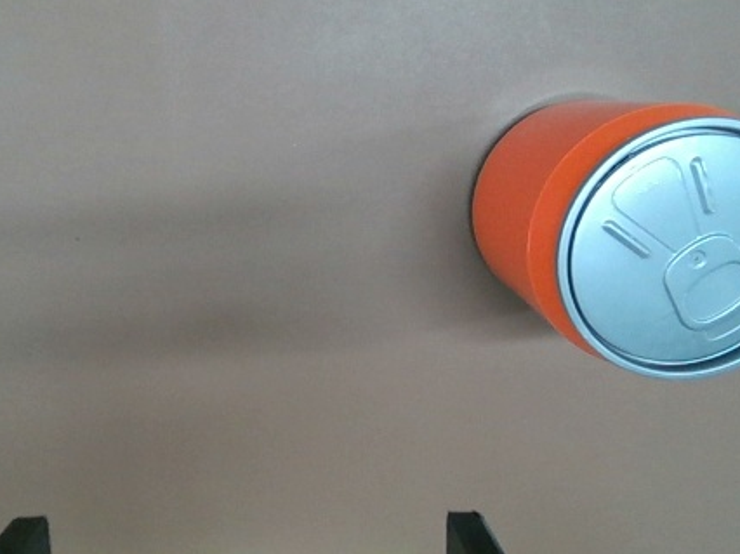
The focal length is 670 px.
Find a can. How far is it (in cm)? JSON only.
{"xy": [659, 228], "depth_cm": 40.2}
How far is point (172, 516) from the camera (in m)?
0.697
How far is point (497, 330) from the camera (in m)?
0.633
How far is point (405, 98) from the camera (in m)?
0.582
